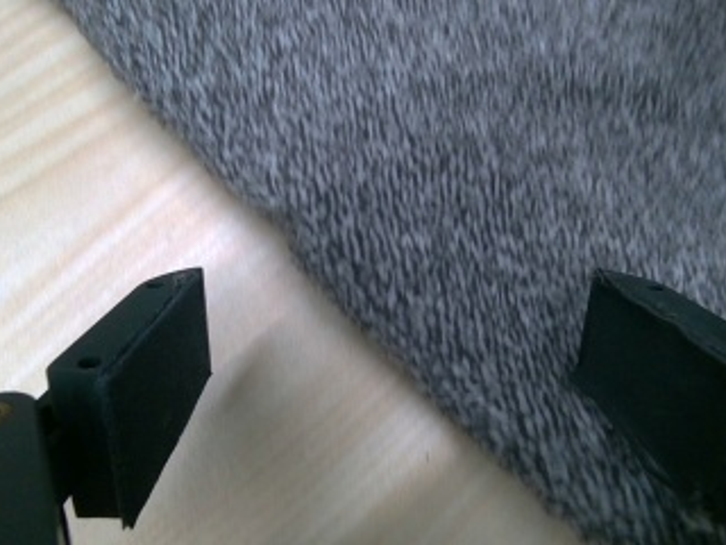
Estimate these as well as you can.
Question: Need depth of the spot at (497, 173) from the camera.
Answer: 102 mm

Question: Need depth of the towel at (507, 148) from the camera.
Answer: 105 mm

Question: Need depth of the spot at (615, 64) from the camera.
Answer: 115 mm

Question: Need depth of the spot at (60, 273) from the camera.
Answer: 119 mm

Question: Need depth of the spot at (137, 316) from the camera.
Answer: 74 mm

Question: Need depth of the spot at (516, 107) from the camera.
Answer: 110 mm

